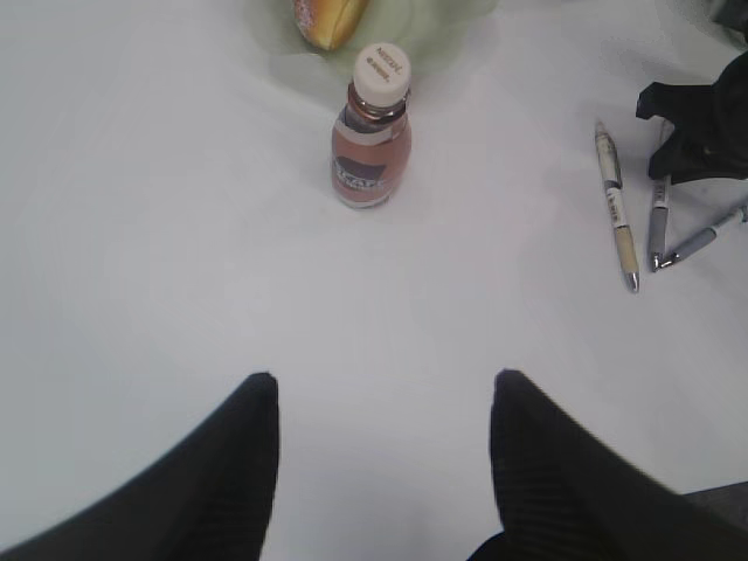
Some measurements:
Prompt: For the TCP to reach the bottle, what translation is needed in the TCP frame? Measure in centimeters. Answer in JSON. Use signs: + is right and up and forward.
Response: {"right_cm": -0.5, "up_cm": 2.2, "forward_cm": 25.9}

